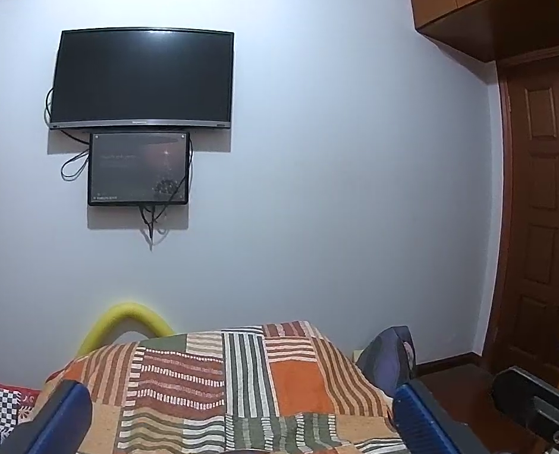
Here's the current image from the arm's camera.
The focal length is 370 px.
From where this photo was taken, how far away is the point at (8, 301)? 118.5cm
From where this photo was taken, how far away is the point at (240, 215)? 152.7cm
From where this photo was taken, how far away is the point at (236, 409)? 61.4cm
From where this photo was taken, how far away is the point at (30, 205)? 121.4cm
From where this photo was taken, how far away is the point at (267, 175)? 155.9cm
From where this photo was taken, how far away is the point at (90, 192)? 123.5cm
